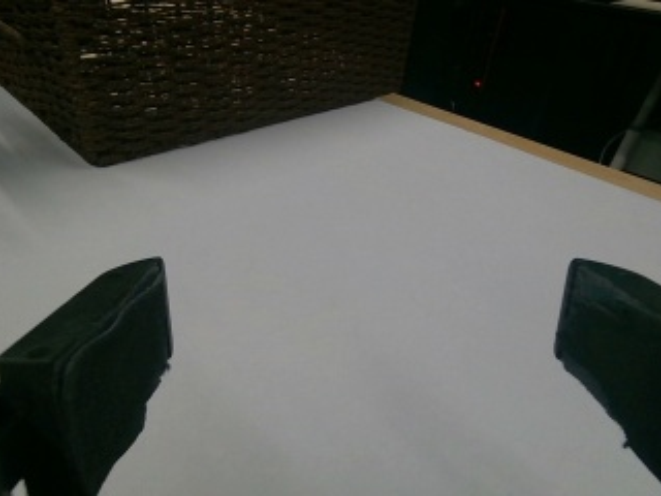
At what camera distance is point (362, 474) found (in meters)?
0.17

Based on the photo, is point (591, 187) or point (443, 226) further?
point (591, 187)

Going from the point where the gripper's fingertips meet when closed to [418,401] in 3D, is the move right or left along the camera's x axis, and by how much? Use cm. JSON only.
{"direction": "right", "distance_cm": 3.1}

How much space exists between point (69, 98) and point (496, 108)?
1857 millimetres

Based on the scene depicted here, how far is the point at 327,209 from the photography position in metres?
0.32

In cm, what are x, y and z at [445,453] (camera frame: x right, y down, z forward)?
(4.5, 8.1, 17.7)

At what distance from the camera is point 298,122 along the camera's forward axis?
0.45 m

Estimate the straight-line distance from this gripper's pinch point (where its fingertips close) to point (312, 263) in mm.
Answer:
156

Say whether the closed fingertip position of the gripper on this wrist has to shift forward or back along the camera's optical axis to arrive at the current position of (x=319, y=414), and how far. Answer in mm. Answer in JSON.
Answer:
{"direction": "forward", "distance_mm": 73}

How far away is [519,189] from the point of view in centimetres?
37.6

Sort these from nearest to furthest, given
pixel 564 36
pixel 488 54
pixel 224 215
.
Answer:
pixel 224 215 → pixel 564 36 → pixel 488 54

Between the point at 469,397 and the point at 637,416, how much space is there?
0.13 metres

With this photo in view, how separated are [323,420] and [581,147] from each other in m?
1.77

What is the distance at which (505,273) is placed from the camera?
10.93 inches

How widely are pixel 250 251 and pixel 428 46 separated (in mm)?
1773

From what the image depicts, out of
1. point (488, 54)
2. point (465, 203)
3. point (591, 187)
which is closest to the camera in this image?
point (465, 203)

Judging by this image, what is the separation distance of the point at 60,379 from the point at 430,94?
6.666ft

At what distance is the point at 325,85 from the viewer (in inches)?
18.16

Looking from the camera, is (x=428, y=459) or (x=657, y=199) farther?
(x=657, y=199)

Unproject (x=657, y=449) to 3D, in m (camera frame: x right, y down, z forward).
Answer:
(0.052, 0.032, 0.071)

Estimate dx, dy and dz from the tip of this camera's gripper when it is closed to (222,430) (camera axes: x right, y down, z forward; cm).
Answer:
(-5.0, 6.5, 6.2)

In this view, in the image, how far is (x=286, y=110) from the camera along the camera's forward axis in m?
0.44

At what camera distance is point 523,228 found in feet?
1.06

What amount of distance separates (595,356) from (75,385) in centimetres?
8.8

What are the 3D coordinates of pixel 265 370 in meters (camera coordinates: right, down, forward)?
(-0.029, 0.055, 0.200)

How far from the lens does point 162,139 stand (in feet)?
1.18

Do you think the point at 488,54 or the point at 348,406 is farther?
the point at 488,54
